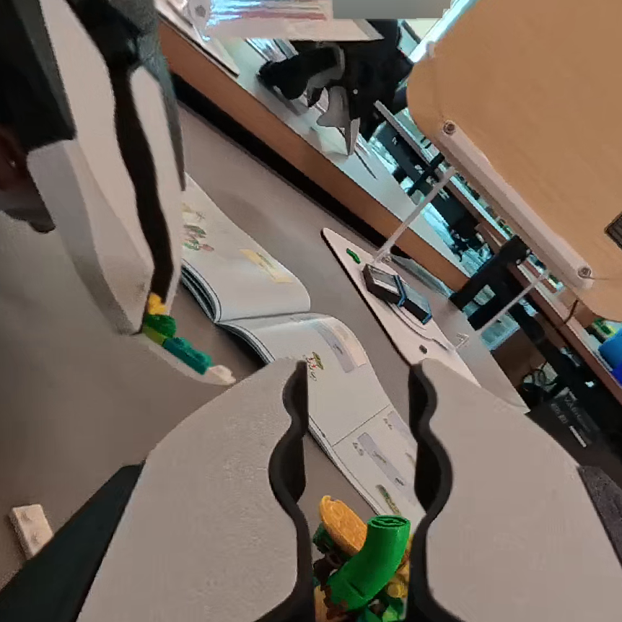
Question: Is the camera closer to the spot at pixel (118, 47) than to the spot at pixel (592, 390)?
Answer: Yes

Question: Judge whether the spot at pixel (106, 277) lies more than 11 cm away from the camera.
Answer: Yes

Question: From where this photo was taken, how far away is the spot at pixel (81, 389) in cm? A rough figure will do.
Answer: Around 23 cm

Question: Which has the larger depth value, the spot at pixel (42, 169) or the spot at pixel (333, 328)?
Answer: The spot at pixel (333, 328)

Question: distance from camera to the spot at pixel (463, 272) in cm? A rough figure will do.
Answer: Around 92 cm

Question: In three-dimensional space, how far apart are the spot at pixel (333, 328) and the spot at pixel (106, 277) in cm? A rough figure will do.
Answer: Around 25 cm

